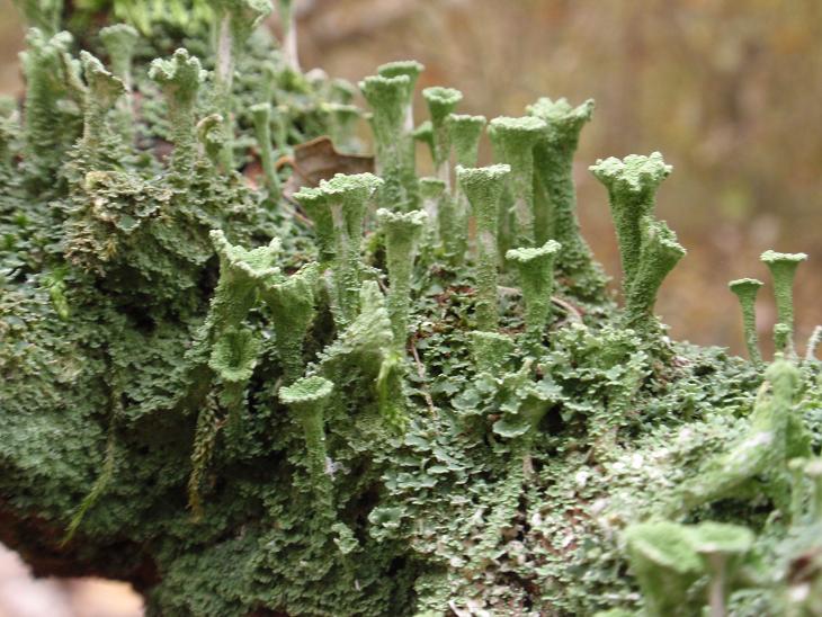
Question: How long is the pale green lichen at [563, 190] in actual size? [centimetres] Roughly is fine. Leave out the unit.
Answer: 2

